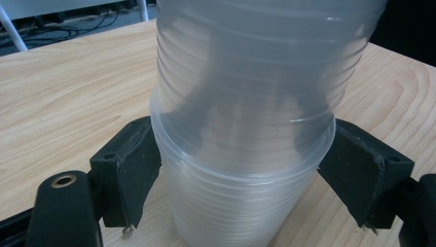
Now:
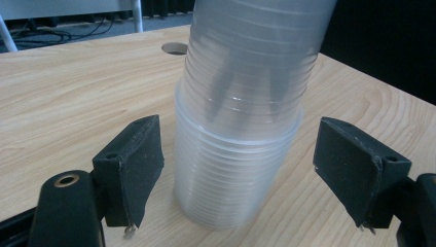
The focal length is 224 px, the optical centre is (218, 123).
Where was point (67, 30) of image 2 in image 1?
[74, 25]
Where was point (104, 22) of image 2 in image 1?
[109, 13]
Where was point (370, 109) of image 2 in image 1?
[404, 96]
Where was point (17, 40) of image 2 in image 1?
[27, 39]
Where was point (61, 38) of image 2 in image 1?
[68, 34]
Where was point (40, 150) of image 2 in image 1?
[24, 171]
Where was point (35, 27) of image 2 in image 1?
[43, 24]
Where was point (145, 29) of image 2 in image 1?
[151, 17]
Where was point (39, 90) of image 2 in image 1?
[26, 98]
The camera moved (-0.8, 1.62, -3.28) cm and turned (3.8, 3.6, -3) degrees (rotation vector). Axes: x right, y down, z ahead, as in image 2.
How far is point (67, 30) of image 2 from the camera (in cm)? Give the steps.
Match in image 1: (74, 25)
Lens distortion: small
Without the rotation = (74, 25) rotated by (-3.8, -3.6, 3) degrees = (63, 31)
Shift in x = 63 - 67 = -4 px, too small to triangulate
Depth by eye ≈ 171.5 cm
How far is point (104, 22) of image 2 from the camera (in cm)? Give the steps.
Match in image 1: (109, 13)
Lens distortion: small
Without the rotation = (109, 13) rotated by (-3.8, -3.6, 3) degrees = (100, 22)
Shift in x = 100 - 104 = -4 px, too small to triangulate
Depth by eye ≈ 188.3 cm
